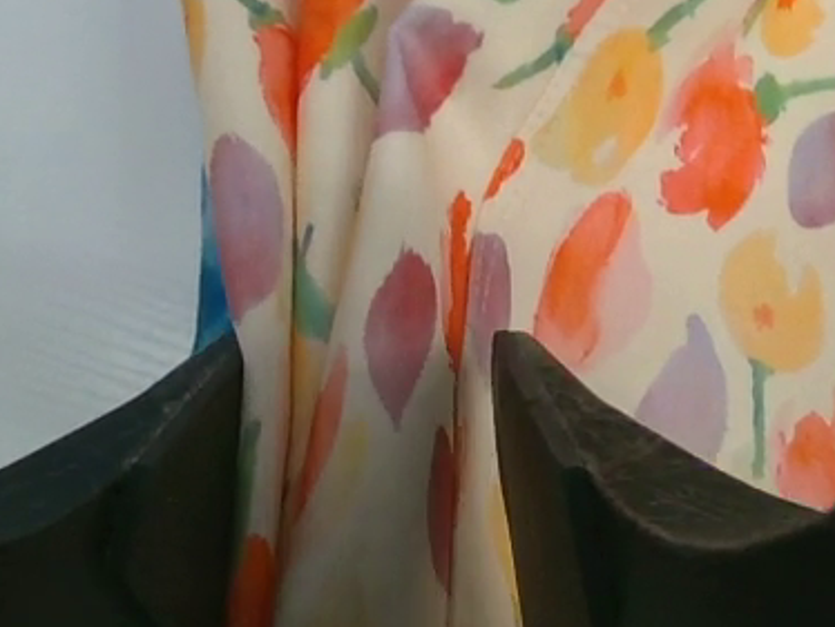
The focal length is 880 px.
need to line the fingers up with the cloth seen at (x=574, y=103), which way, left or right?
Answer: right
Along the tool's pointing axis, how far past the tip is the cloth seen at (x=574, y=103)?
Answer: 4.3 centimeters
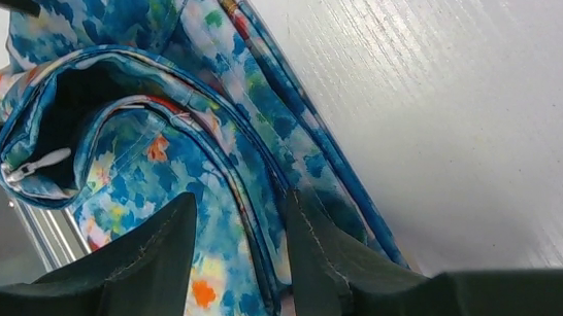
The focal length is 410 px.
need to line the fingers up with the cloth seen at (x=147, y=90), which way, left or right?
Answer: left
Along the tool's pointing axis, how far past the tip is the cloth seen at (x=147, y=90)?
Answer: 4.9 centimeters
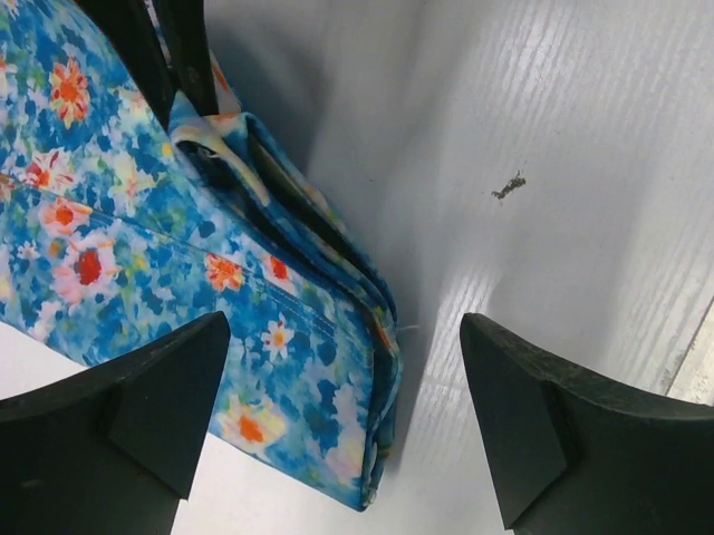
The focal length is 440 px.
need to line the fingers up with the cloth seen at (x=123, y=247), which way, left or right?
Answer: left
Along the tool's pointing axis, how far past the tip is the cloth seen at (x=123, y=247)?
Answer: 7.1 centimeters
